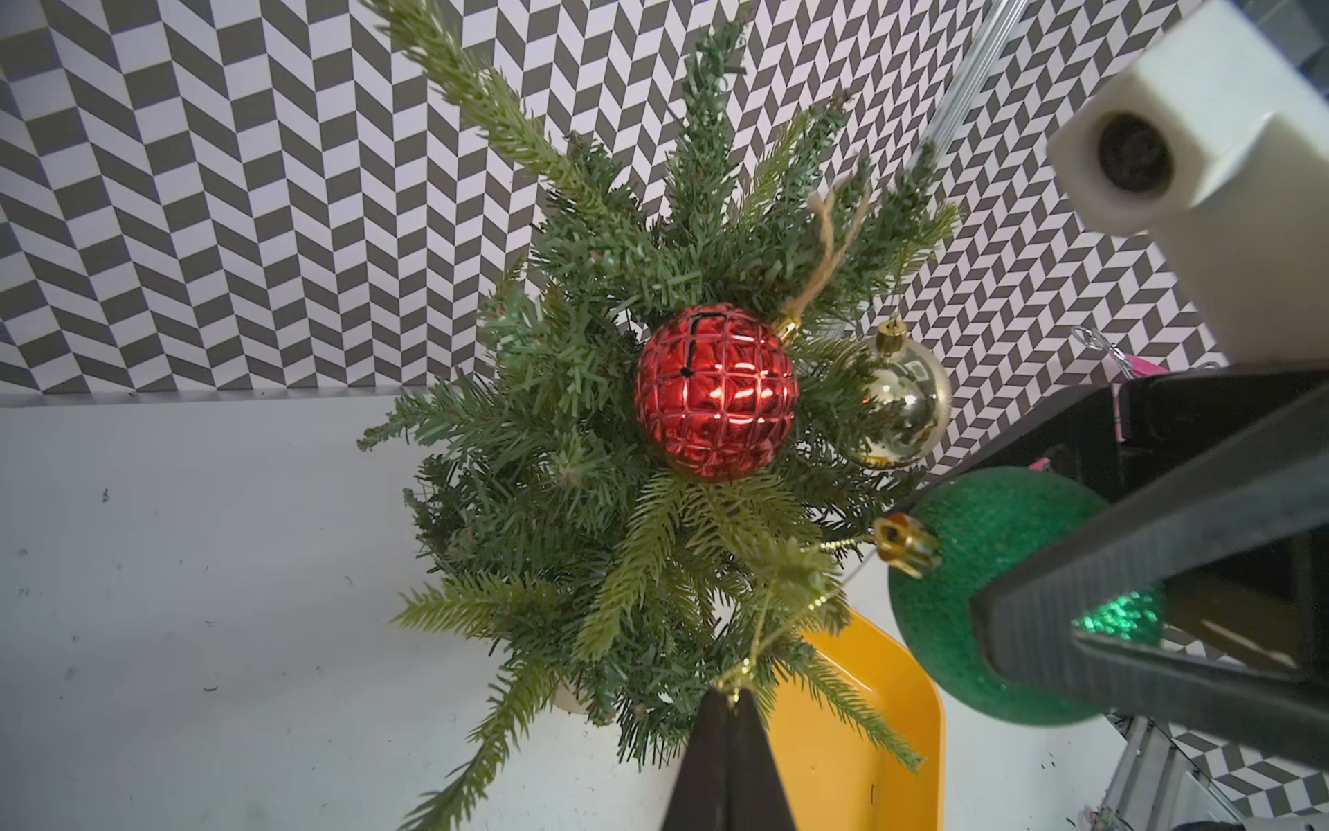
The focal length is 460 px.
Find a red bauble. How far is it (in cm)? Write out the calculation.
Pixel: (718, 392)
Edges: (659, 330), (774, 456)
Apparent span = √((774 − 659)² + (456 − 330)²) = 171 px
Actual span ≈ 5.6 cm
Distance from the camera = focal length × actual span ÷ apparent span = 460 × 5.6 ÷ 171 = 15.1 cm
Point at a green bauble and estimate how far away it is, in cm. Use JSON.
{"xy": [984, 548], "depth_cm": 9.9}
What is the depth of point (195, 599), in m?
0.32
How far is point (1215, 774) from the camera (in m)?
0.58
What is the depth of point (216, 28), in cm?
31.2
